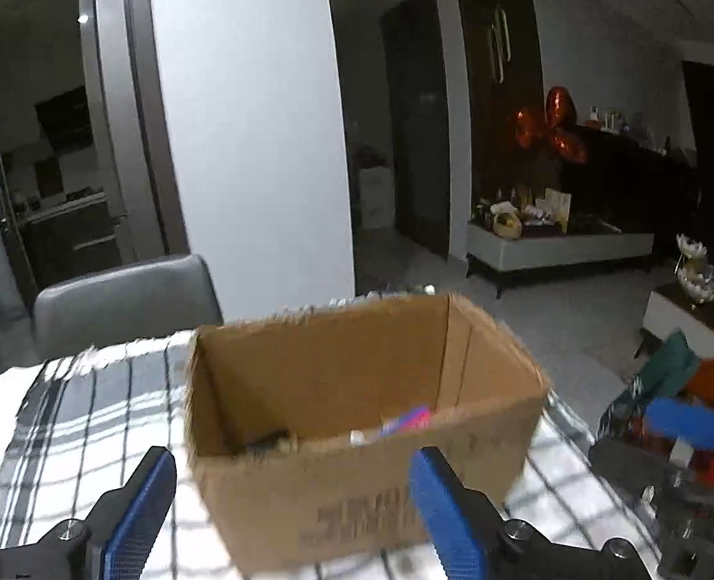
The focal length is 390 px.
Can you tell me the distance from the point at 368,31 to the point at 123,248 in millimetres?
2933

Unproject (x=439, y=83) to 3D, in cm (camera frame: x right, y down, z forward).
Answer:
(62.9, -148.1, 248.6)

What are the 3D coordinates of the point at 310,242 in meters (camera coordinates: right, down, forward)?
(-0.168, -0.176, 1.435)

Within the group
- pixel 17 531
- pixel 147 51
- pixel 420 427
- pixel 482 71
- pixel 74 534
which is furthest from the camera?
pixel 482 71

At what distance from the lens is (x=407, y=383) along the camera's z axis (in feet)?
1.244

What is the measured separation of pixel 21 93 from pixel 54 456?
3.626 metres

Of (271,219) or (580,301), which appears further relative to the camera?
(580,301)

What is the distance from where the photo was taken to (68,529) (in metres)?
0.058

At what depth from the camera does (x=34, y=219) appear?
2454 mm

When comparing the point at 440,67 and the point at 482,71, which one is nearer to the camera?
the point at 482,71

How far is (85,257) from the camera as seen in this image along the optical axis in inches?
108.38

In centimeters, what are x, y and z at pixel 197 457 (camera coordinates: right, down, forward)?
(-8.3, 8.7, 17.9)

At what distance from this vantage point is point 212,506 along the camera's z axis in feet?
0.604

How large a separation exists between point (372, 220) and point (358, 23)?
75.55 inches

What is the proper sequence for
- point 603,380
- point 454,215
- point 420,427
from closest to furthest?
point 420,427 → point 603,380 → point 454,215

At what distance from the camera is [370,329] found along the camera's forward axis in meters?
0.338

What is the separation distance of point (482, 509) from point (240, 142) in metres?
1.317

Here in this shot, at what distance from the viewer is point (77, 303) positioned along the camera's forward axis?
0.579 metres

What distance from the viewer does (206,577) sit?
231 mm

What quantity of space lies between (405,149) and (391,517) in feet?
10.820

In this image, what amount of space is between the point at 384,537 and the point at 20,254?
5.248 ft

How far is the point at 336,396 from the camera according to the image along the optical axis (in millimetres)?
359

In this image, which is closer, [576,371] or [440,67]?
[576,371]
